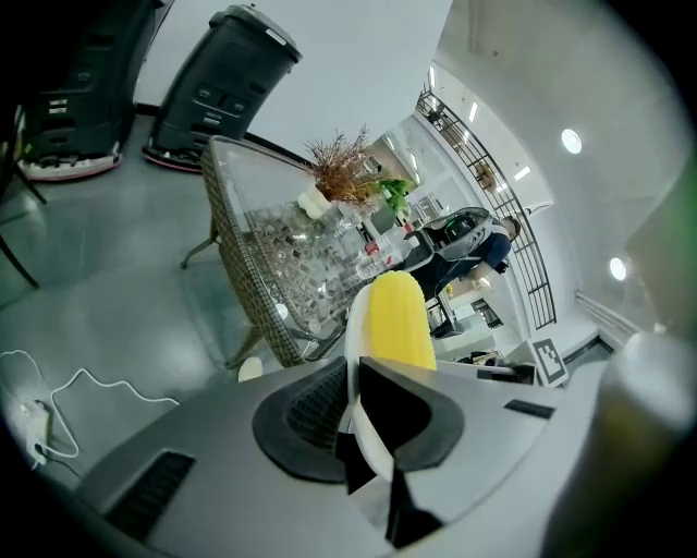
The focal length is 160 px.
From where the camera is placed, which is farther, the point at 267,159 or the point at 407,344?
the point at 267,159

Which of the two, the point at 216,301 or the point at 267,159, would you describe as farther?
the point at 216,301

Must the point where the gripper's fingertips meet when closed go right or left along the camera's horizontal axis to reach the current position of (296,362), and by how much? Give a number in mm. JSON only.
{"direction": "left", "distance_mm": 102}

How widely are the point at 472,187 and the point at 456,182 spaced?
0.442 metres

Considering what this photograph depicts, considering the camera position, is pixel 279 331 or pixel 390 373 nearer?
pixel 390 373

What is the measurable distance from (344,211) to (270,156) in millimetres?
367

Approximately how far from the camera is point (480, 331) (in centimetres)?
449.9

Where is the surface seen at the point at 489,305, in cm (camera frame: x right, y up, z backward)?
(466.8, -95.6, -456.0)

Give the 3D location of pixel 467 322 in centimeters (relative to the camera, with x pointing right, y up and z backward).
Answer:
(411.5, -158.0, -500.8)

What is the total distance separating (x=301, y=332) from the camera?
0.293 m

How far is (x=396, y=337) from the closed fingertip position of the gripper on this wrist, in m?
0.030

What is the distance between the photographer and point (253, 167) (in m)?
0.375

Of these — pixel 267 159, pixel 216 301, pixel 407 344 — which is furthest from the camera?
pixel 216 301

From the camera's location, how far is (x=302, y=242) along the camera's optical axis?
0.432m

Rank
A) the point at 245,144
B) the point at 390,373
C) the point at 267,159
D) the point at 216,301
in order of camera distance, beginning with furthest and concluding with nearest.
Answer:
the point at 216,301
the point at 267,159
the point at 245,144
the point at 390,373

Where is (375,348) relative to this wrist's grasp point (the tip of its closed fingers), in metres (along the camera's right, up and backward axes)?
(0.010, -0.001, -0.011)

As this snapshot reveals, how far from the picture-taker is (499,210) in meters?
3.463

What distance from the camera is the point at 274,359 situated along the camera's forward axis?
802mm

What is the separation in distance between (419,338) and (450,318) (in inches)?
98.70

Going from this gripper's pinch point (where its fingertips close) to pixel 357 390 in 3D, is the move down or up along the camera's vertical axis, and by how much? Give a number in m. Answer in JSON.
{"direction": "down", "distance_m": 0.023}

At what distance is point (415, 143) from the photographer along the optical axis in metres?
3.838

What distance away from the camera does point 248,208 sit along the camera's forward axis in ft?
1.047

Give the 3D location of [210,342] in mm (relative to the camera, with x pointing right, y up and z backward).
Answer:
(-643, -299, -586)

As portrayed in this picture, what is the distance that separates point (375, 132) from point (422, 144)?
245.3 centimetres

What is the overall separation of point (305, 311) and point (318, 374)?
0.883 ft

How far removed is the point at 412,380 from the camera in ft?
0.224

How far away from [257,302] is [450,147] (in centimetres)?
557.6
